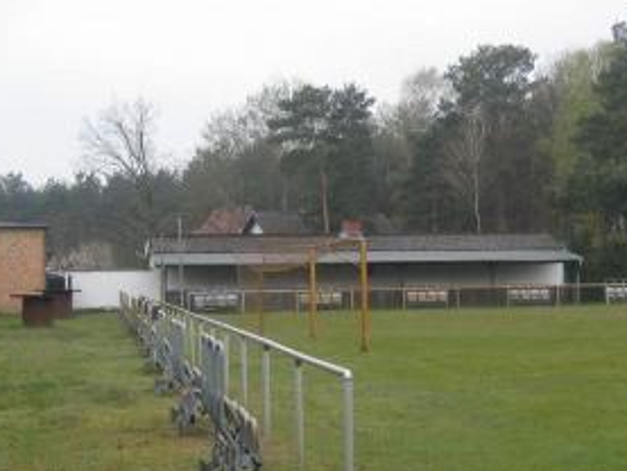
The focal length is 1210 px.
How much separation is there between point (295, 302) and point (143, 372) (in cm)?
3093

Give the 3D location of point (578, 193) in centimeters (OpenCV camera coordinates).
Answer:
(1358, -217, 6112)

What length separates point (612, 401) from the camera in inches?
564

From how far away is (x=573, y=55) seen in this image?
7682cm

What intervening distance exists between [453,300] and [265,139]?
28.4 m

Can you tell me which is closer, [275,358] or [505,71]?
[275,358]

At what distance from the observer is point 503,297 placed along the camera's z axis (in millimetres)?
55078

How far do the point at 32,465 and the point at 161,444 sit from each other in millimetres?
1402

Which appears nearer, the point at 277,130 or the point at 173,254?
the point at 173,254

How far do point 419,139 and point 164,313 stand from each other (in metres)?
52.5

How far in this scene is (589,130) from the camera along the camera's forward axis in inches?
2527

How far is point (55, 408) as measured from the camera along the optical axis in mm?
14579

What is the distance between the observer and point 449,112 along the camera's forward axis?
71.5 meters

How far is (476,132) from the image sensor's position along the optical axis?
7133 centimetres

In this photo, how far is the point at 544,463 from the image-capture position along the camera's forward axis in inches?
398

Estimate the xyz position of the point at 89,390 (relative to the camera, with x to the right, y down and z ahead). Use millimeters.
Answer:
(-3032, 2117, 16737)

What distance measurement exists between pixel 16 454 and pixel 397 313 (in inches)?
1428

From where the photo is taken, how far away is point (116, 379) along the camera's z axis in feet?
60.6

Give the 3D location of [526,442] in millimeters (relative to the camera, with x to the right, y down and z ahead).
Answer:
(2029, 1979, 11337)

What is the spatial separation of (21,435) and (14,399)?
3.55m

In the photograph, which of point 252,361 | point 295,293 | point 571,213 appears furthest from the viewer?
point 571,213

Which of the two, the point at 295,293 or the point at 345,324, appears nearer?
the point at 345,324

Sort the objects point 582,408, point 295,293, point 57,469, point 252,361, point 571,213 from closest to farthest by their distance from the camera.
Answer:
point 57,469, point 582,408, point 252,361, point 295,293, point 571,213
